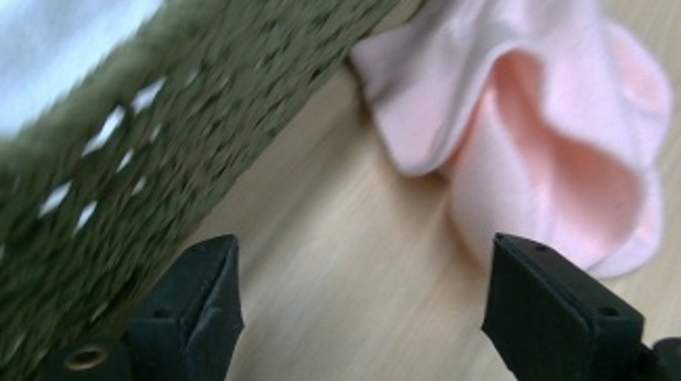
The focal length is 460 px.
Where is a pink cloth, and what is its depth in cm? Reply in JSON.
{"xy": [518, 95], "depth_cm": 14.6}
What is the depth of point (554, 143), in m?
0.15
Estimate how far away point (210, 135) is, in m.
0.11
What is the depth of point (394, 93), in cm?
16.1
